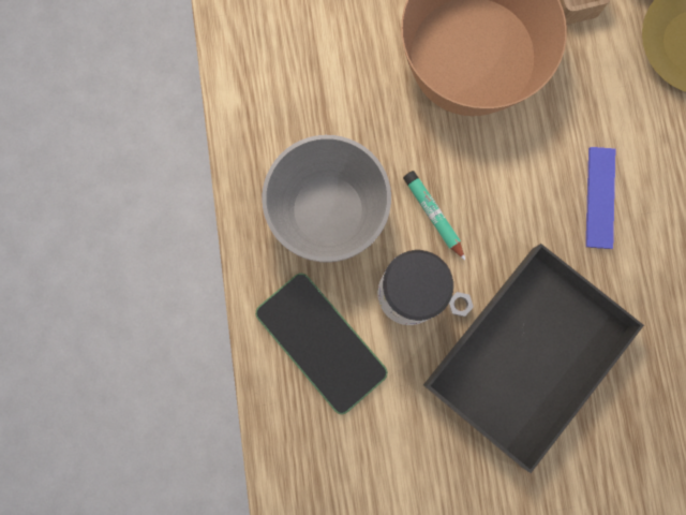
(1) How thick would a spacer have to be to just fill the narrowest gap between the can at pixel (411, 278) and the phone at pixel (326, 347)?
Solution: 0.04 m
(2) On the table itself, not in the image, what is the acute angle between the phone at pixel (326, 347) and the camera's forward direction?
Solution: 40°
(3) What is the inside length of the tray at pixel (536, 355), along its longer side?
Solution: 0.20 m
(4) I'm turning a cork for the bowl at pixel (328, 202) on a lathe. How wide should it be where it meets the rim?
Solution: 0.13 m
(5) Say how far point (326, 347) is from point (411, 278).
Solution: 0.15 m
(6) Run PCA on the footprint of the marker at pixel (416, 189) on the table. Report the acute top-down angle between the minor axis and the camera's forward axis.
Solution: 58°
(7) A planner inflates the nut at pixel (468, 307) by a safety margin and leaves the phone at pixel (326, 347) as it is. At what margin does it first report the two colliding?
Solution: 0.10 m
